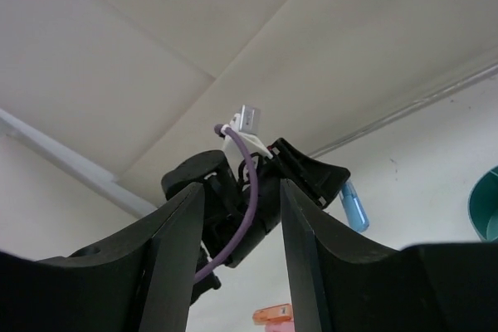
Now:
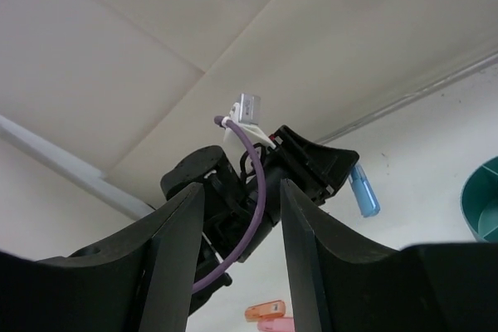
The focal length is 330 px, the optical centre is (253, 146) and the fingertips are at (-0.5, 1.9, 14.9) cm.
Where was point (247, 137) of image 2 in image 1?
[246, 146]
